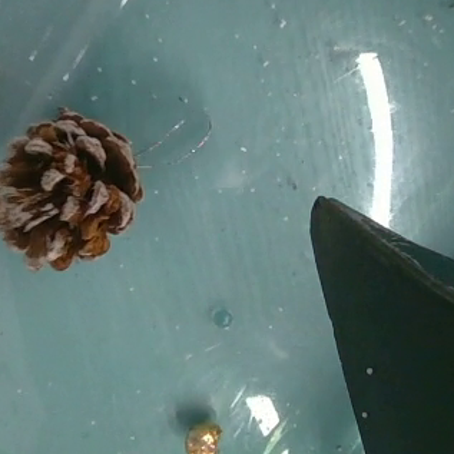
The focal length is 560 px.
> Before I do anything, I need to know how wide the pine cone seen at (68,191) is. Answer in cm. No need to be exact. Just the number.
5
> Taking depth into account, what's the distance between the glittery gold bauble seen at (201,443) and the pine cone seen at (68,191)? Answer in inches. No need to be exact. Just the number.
5
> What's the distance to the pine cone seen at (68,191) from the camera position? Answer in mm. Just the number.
156
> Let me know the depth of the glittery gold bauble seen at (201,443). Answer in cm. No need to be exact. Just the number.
22
